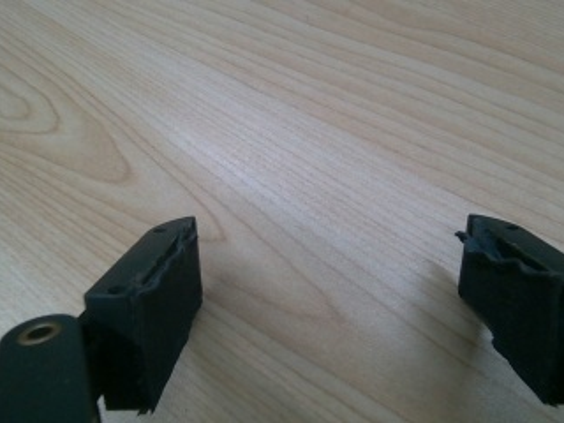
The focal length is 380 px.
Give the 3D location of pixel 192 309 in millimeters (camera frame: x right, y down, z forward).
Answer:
(-22, 24, 94)

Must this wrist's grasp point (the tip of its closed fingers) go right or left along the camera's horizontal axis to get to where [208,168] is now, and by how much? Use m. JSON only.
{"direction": "left", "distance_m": 0.038}

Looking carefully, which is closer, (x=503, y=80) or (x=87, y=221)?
(x=87, y=221)

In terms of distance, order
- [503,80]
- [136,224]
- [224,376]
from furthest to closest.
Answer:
[503,80], [136,224], [224,376]

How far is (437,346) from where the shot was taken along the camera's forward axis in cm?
9.7

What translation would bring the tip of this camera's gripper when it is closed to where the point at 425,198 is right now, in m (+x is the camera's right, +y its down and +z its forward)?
(0.031, -0.011, 0.007)

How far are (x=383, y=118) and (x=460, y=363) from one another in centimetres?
8.3

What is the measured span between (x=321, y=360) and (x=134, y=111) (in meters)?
0.108

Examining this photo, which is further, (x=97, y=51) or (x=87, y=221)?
(x=97, y=51)

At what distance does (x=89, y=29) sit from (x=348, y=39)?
111 mm

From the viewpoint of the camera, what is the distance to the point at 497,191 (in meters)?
0.119

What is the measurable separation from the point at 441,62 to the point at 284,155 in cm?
7.8

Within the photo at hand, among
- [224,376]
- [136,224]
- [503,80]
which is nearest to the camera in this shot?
[224,376]

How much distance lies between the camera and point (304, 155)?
129mm

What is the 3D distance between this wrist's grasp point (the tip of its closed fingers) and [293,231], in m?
0.011

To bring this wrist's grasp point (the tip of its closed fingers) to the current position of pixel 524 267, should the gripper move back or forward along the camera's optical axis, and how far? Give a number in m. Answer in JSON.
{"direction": "back", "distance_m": 0.046}

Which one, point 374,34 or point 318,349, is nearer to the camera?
point 318,349

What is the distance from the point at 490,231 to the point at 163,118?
11.2 centimetres

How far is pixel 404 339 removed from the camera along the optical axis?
0.321 feet

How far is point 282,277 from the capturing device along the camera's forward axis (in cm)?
10.8

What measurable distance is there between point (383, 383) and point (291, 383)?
0.022m

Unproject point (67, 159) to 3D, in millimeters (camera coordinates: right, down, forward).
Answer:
(-72, -18, 132)

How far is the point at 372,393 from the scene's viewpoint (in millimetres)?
92

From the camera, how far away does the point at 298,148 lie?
13.1cm

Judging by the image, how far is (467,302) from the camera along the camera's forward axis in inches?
3.86

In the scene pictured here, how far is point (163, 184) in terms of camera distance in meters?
0.125

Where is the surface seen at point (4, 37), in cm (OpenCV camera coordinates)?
(-11.7, -7.4, 16.6)
